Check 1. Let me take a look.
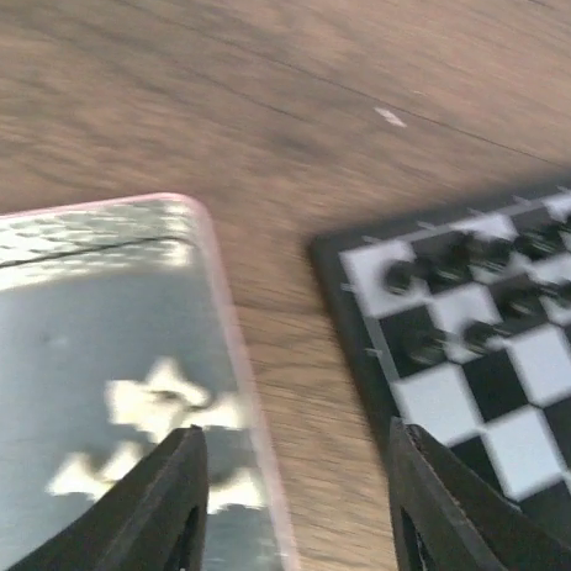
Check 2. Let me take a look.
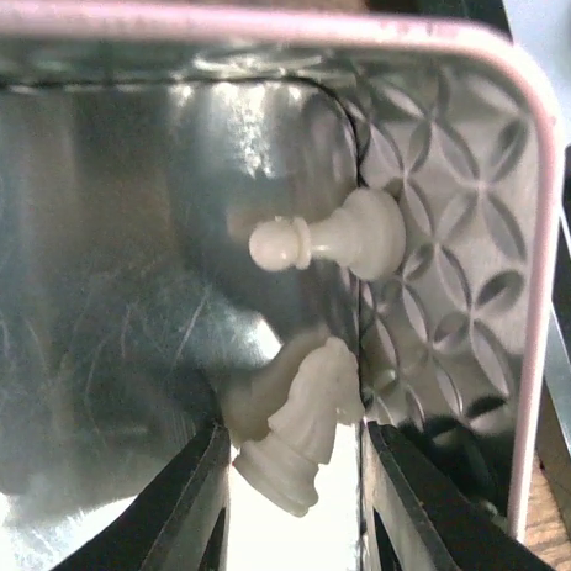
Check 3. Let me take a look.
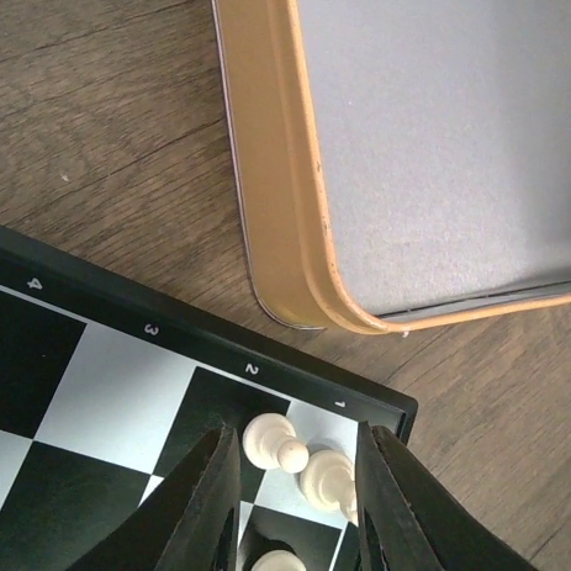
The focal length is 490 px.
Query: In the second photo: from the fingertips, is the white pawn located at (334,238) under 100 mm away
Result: yes
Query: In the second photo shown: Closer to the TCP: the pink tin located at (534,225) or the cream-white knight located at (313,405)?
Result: the cream-white knight
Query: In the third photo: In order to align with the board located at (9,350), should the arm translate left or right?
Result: left
